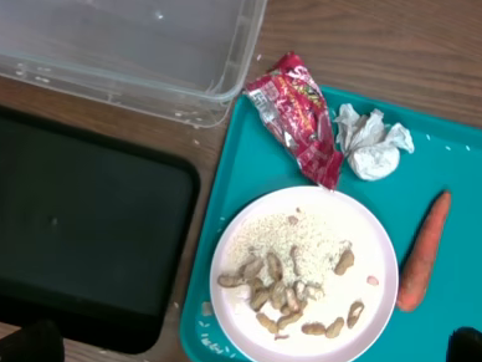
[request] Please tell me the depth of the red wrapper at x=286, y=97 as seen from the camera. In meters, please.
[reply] Close to 0.385 m.
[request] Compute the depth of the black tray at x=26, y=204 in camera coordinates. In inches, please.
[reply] Around 15.5 in.
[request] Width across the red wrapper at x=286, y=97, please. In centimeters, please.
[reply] I'd put it at 5.5 cm.
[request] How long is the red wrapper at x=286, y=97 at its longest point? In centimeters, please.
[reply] Somewhere around 12.1 cm.
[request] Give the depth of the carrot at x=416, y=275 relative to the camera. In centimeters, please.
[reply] About 39.7 cm.
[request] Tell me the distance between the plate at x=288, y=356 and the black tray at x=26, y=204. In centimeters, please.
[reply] Estimated: 30.0 cm.
